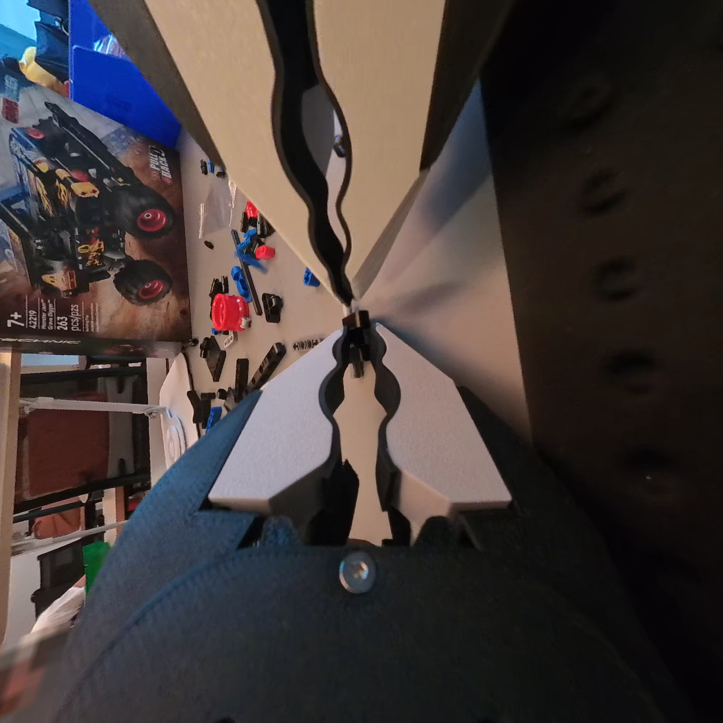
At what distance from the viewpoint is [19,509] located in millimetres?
955

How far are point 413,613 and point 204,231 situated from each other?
15.01 inches

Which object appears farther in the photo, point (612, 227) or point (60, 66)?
point (60, 66)

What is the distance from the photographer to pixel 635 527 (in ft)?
0.226

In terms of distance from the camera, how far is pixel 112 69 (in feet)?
1.049

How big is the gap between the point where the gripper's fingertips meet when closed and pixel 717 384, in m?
0.117

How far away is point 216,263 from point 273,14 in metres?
0.285

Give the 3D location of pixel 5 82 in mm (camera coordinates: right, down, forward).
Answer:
(-338, -265, 288)

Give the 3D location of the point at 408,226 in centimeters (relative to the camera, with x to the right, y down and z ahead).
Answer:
(2.1, -6.1, 13.8)

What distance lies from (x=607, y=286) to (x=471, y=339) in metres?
0.049

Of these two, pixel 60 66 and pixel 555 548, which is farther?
pixel 60 66

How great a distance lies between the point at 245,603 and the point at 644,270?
3.96 inches

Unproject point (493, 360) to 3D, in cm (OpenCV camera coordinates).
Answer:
(4.8, 0.0, 11.2)

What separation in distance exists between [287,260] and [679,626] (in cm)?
23.0

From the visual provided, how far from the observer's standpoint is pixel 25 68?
2612mm

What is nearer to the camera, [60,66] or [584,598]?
[584,598]

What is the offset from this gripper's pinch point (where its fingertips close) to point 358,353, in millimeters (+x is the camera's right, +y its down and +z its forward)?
(-2, 12, 2)

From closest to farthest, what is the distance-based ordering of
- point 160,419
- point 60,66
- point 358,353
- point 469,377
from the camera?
point 469,377 < point 358,353 < point 160,419 < point 60,66

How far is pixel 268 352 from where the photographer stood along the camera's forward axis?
0.715ft

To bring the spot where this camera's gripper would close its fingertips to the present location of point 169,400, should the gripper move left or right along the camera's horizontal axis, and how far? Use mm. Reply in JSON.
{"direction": "left", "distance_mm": 278}

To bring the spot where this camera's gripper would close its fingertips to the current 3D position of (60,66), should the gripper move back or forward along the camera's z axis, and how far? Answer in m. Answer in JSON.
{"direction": "forward", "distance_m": 2.533}

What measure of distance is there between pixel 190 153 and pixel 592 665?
19.82 inches

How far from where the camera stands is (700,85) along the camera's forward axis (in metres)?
0.061

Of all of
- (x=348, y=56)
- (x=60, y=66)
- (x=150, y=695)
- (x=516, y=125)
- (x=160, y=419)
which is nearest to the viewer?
(x=150, y=695)

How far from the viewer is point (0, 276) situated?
26.5 cm

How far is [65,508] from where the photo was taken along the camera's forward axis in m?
2.443

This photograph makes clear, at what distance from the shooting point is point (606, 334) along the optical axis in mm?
72
